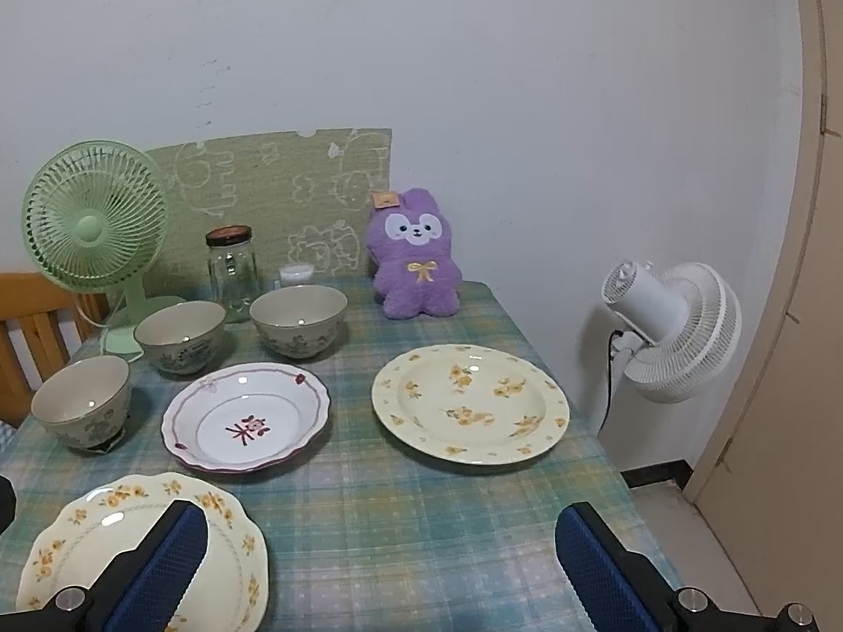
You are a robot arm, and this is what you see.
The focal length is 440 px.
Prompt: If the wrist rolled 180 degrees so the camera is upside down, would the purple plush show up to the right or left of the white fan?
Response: Right

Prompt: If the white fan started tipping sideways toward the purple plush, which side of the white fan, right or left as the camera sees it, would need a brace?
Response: Left

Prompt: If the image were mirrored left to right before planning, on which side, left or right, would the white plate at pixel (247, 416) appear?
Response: Right

